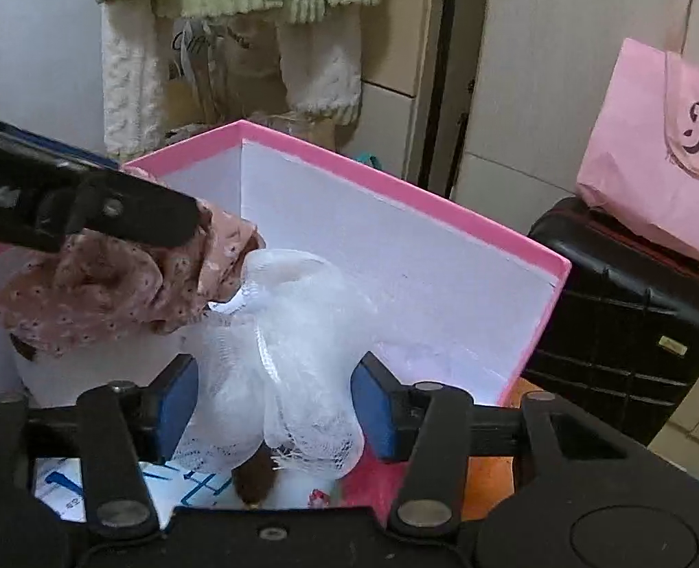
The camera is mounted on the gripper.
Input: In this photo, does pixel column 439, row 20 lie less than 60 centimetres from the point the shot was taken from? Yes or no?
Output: no
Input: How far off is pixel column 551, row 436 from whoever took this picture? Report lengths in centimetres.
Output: 8.2 centimetres
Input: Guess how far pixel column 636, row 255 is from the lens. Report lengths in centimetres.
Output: 68.0 centimetres
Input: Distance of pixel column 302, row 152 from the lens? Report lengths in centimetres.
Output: 27.6 centimetres
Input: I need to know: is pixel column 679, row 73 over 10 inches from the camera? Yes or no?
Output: yes
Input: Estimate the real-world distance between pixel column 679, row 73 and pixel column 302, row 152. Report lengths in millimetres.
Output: 659 millimetres
